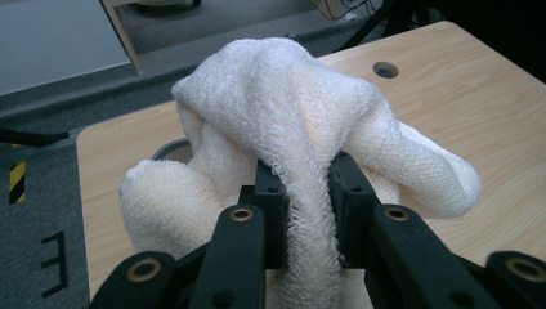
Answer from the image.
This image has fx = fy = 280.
Find the depth of the surface at x=309, y=240. Report lengths in cm. Round it. Write numbers in words.
=> eight centimetres
Find the depth of the surface at x=474, y=241. Report lengths in cm. Round it. Write numbers in words.
=> thirty-five centimetres
Find the depth of the surface at x=309, y=102. Report lengths in cm. Round it. Write numbers in words.
=> nine centimetres
Find the depth of the surface at x=504, y=108. Report lengths in cm. Round it. Write numbers in words.
=> forty-eight centimetres
